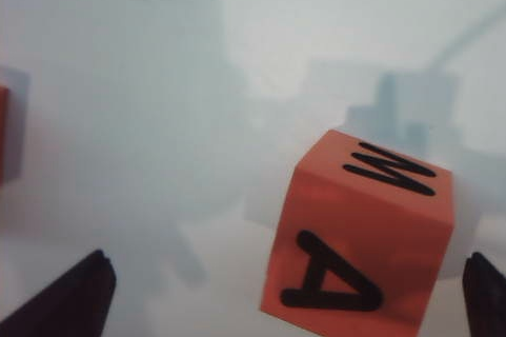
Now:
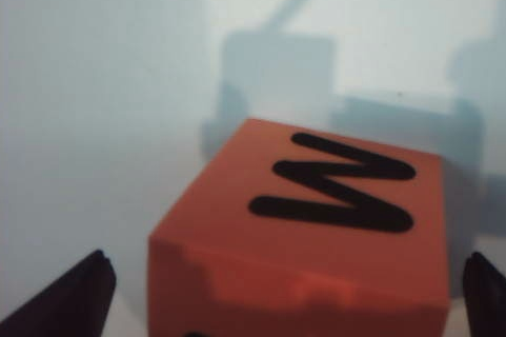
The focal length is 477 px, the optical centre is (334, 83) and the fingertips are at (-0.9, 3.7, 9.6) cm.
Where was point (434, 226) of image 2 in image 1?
[445, 197]
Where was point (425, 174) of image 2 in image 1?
[442, 177]
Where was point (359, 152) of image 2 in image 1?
[400, 158]
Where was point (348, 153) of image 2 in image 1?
[392, 155]
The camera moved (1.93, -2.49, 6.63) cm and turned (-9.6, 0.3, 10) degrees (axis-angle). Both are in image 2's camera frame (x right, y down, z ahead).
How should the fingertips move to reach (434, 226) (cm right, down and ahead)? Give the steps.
In image 1: (445, 197)
Lens distortion: small
Without the rotation = (445, 197) rotated by (9.6, -0.3, -10) degrees = (451, 95)
Disparity in y = 95 - 226 = -131 px
Pixels from centre = 95 - 83 = 12 px
Depth = (focal length · move down - pixels from centre · move ahead) / disparity = (477 · (-2.49) - 12 · 6.63) / (-131) = (-1187.73 - 79.56) / (-131) = -1267.29 / (-131) = 9.7 cm
Right of the camera = (x - centre x) · depth / focal length = (434 - 334) · 9.7 / 477 = 2.0 cm
Down from the camera = (y - centre y) · depth / focal length = (226 - 83) · 9.7 / 477 = 2.9 cm
From the fingertips = (right, down, depth) - fingertips = (2.0, 2.9, 9.7) - (-0.9, 3.7, 9.6) = (2.9, -0.8, 0.1) cm
Would closing now pinch that exact spot? maybe
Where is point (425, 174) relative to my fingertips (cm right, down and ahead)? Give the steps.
In image 1: (442, 177)
Lens distortion: small
Without the rotation = (442, 177) rotated by (9.6, -0.3, -10) degrees = (445, 77)
Disparity in y = 77 - 174 = -97 px
Pixels from centre = 77 - 83 = -6 px
Depth = (focal length · move down - pixels from centre · move ahead) / disparity = (477 · (-2.49) - (-6) · 6.63) / (-97) = (-1187.73 - (-39.78)) / (-97) = -1147.95 / (-97) = 11.8 cm
Right of the camera = (x - centre x) · depth / focal length = (425 - 334) · 11.8 / 477 = 2.3 cm
Down from the camera = (y - centre y) · depth / focal length = (174 - 83) · 11.8 / 477 = 2.3 cm
From the fingertips = (right, down, depth) - fingertips = (2.3, 2.3, 11.8) - (-0.9, 3.7, 9.6) = (3.2, -1.4, 2.2) cm
Would closing now pinch that exact spot? no
